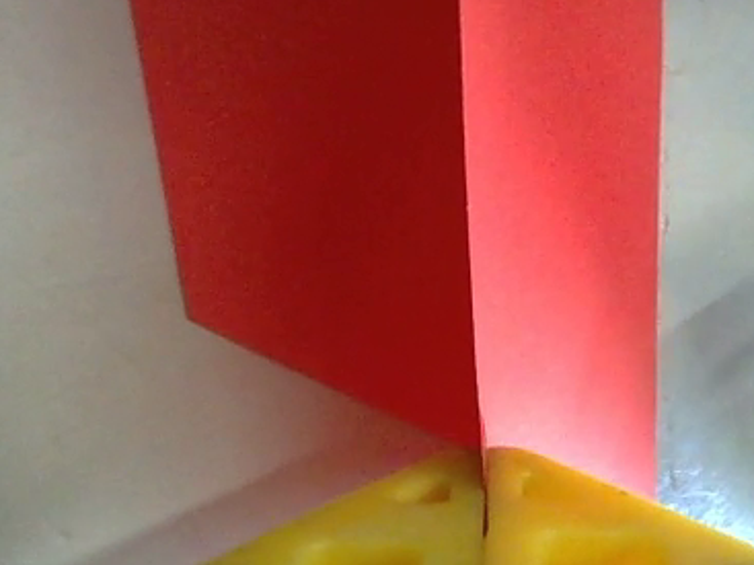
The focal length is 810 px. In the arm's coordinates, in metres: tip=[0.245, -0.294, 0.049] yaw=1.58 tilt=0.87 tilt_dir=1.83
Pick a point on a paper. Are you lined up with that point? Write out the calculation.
Paper: at (350, 48)
Going straight down, the gripper lands at: (308, 397)
Offset right in the picture ≈ -0.014 m (measured in the arm's xy plane; from this camera angle, the point appears right of the landing spot)
Offset up in the picture ≈ 0.051 m
Picture right, in the arm's axes = (cos(yaw), sin(yaw)) = (cos(1.58), sin(1.58)) = (-0.009, 1.000)
Picture up, in the arm's axes = (-sin(yaw), cos(yaw)) = (-1.000, -0.009)
Move = offset right × picture right + offset up × picture up = -0.014 × (-0.009, 1.000) + 0.051 × (-1.000, -0.009) = (-0.051, -0.014) m
Goal = tip + move = (0.245, -0.294) + (-0.051, -0.014) = (0.194, -0.308) m
Distance to move = √((-0.051)² + (-0.014)²) = 0.053 m
Lined up (within 0.02 m)? 0.053 ≥ 0.02, so no
